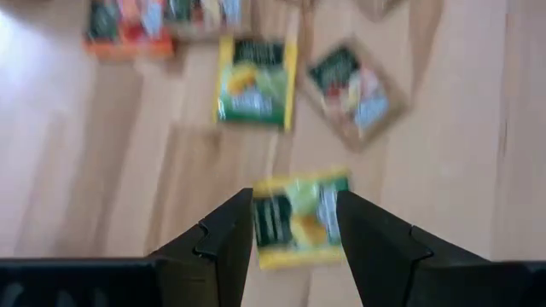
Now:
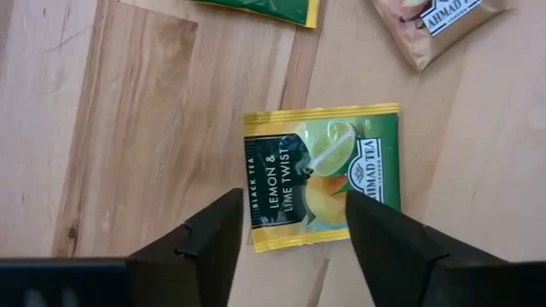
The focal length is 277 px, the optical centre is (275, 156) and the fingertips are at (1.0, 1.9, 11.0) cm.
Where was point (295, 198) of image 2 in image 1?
[284, 230]
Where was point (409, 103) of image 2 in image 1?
[354, 168]
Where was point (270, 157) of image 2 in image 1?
[268, 206]
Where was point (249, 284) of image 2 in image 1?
[257, 293]
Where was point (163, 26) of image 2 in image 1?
[204, 136]
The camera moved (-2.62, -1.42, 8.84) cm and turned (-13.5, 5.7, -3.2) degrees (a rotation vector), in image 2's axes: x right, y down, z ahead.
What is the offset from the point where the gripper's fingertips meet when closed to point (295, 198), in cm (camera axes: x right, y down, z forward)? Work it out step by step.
In image 1: (284, 230)
Lens distortion: small
Corrected for the turn = (284, 230) rotated by (13.5, -5.7, 3.2) degrees = (254, 163)
Shift in x = 254 - 295 = -41 px
Pixels from centre = 254 - 275 = -21 px
Depth = (focal length * move right - pixels from centre * move ahead) / shift = (277 * (-2.62) - (-21) * 8.84) / (-41) = (-725.74 - (-185.64)) / (-41) = -540.1 / (-41) = 13.2 cm
Right of the camera = (x - centre x) * depth / focal length = (295 - 275) * 13.2 / 277 = 1.0 cm
Down from the camera = (y - centre y) * depth / focal length = (198 - 156) * 13.2 / 277 = 2.0 cm
From the fingertips = (right, down, depth) - fingertips = (1.0, 2.0, 13.2) - (1.0, 1.9, 11.0) = (0.0, 0.1, 2.2) cm
Between the fingers? no
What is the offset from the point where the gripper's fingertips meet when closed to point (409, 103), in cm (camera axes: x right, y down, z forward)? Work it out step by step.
In image 1: (354, 168)
Lens distortion: small
Corrected for the turn = (354, 168) rotated by (13.5, -5.7, 3.2) degrees = (327, 106)
Shift in x = 327 - 409 = -82 px
Pixels from centre = 327 - 275 = 52 px
Depth = (focal length * move right - pixels from centre * move ahead) / shift = (277 * (-2.62) - 52 * 8.84) / (-82) = (-725.74 - 459.68) / (-82) = -1185.42 / (-82) = 14.5 cm
Right of the camera = (x - centre x) * depth / focal length = (409 - 275) * 14.5 / 277 = 7.0 cm
Down from the camera = (y - centre y) * depth / focal length = (103 - 156) * 14.5 / 277 = -2.8 cm
From the fingertips = (right, down, depth) - fingertips = (7.0, -2.8, 14.5) - (1.0, 1.9, 11.0) = (6.0, -4.7, 3.5) cm
Between the fingers? no
